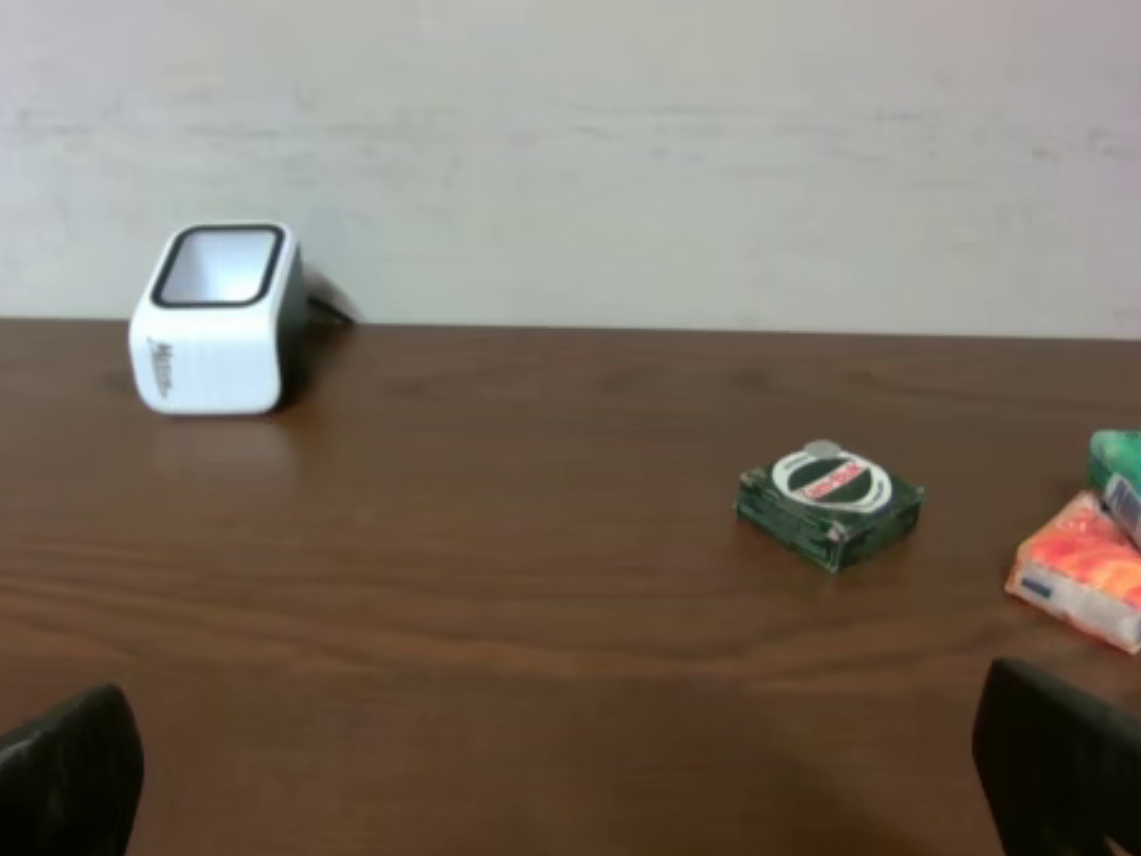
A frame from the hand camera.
width check, the dark green Zam-Buk box @ (826, 501) vs 18 centimeters: is it wider
Write 1 for yes and 0 for no.
Answer: 0
How far away from the viewer does the dark green Zam-Buk box @ (826, 501) sit?
Answer: ~38.4 centimeters
